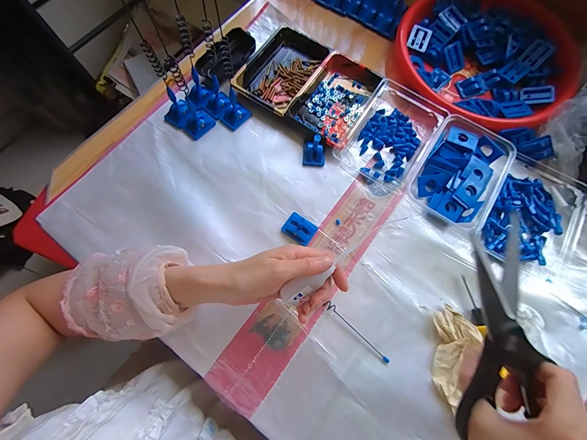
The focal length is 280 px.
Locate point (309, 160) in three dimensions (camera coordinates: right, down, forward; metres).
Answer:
(0.026, -0.093, 0.433)

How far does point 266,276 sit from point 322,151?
240 mm

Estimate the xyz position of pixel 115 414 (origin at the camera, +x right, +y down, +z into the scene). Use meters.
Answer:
(-0.177, 0.193, 0.275)

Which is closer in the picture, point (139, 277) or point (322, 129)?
point (139, 277)

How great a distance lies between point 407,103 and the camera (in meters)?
0.474

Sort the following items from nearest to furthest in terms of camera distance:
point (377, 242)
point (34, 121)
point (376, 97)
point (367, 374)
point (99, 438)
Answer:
point (99, 438), point (367, 374), point (377, 242), point (376, 97), point (34, 121)

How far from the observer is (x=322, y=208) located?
413mm

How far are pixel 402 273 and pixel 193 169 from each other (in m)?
0.345

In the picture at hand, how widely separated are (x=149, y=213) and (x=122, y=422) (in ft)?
0.813

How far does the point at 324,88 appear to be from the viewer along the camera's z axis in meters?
0.474

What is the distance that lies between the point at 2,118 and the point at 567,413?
1.806 m

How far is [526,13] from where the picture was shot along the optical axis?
531 millimetres

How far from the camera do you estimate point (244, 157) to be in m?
0.435

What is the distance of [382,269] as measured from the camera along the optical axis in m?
0.391

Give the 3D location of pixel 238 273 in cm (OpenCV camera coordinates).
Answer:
(-5.6, 5.5, 28.3)

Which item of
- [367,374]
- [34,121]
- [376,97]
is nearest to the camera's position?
[367,374]

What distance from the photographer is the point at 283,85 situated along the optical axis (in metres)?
0.475

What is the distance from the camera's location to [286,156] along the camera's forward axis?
440 millimetres

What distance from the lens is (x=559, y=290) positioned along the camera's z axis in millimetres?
390

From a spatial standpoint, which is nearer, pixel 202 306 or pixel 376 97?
pixel 202 306

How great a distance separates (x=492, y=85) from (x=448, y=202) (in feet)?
0.828

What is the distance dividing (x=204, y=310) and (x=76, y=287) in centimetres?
14.4

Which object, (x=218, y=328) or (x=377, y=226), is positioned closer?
(x=218, y=328)
